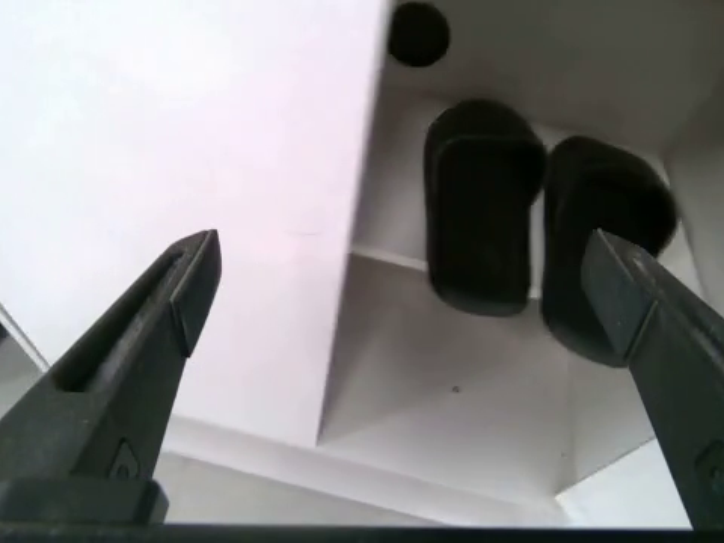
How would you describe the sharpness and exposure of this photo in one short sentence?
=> The image is somewhat blurry, and the left side is very bright or overexposed.
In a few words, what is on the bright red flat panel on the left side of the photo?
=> The panel is white, not red, and looks bare.
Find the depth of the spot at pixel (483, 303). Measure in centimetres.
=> 31.6
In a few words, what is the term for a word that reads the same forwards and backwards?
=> A palindrome
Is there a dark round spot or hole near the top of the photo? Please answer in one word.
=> Yes
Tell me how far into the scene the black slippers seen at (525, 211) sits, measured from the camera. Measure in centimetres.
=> 35.0
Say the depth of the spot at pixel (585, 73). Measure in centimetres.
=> 43.5
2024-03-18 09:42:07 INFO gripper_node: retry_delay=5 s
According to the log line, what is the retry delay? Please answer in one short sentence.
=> The retry delay is 5 s.
